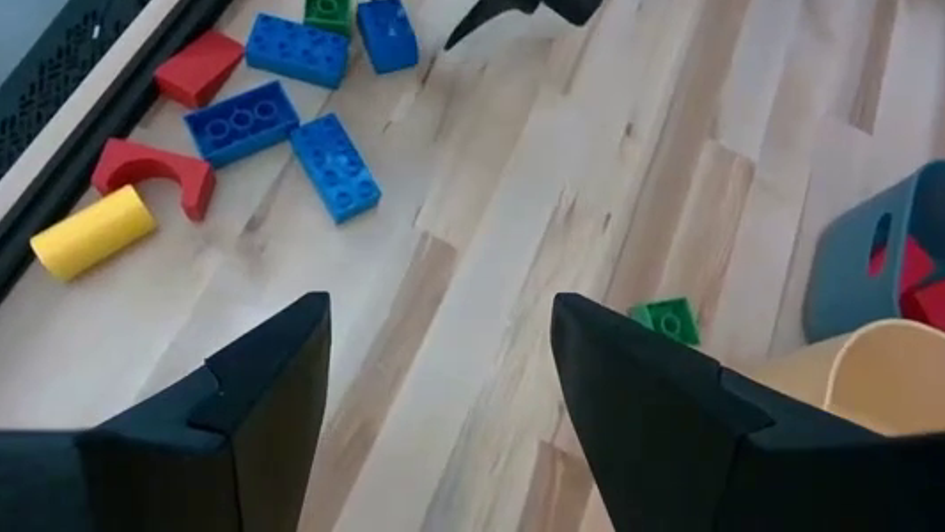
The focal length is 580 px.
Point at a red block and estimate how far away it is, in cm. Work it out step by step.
Location: (192, 77)
Edges: (179, 52), (223, 85)
Span in pixels = √((223 − 179)² + (85 − 52)²) = 55 px
Physical span ≈ 3.4 cm
Depth = focal length × physical span / span in pixels = 580 × 3.4 / 55 = 35.9 cm
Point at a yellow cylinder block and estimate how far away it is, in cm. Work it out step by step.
Location: (112, 222)
Edges: (79, 211), (107, 258)
Span in pixels = √((107 − 79)² + (258 − 211)²) = 55 px
Physical span ≈ 3.0 cm
Depth = focal length × physical span / span in pixels = 580 × 3.0 / 55 = 31.6 cm
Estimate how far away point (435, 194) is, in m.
0.386
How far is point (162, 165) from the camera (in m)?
0.337
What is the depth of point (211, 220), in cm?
35.6
